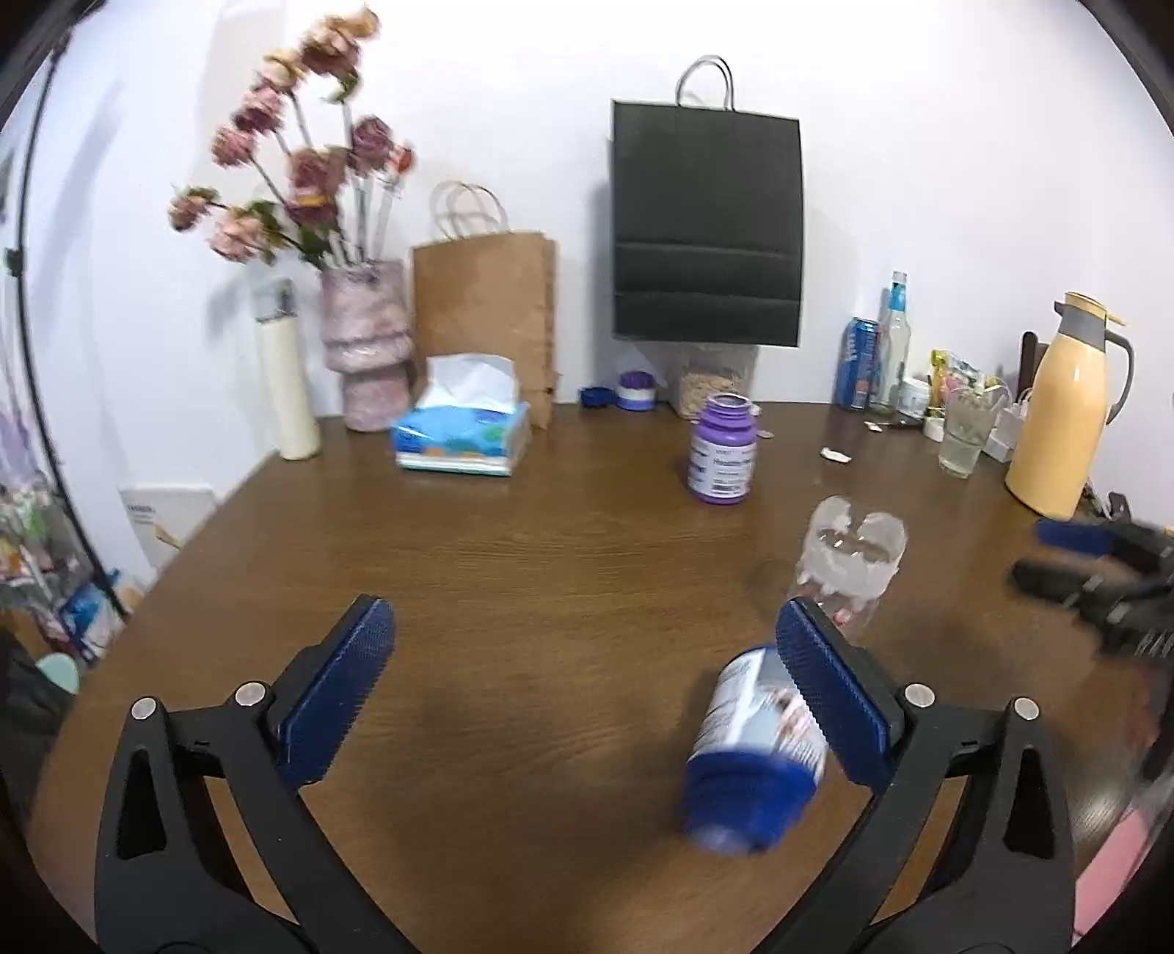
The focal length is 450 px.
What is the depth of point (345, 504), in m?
0.43
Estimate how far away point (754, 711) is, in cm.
16.6
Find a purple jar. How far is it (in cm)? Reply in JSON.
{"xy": [723, 448], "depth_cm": 41.0}
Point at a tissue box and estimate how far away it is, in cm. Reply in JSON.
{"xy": [434, 439], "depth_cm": 47.0}
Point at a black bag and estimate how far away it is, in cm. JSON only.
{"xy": [706, 187], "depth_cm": 46.9}
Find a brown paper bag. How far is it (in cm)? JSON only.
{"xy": [483, 289], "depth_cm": 56.3}
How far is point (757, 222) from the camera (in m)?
0.48
